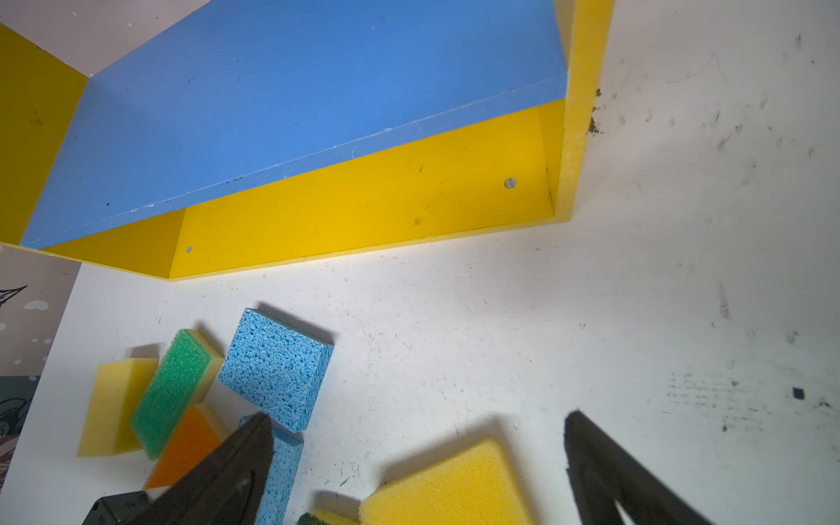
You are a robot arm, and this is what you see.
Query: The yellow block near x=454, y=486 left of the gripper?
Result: no
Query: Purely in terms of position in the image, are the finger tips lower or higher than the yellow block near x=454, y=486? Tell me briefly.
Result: The finger tips are higher in the image.
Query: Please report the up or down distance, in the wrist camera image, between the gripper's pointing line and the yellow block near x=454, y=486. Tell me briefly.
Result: Offset is 129 millimeters down.
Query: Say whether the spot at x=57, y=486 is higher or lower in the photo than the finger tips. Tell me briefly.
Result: In the photo, the spot at x=57, y=486 appears lower than the finger tips.
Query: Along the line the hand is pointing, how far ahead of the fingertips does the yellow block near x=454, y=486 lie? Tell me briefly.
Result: About 50 millimeters along the axis.
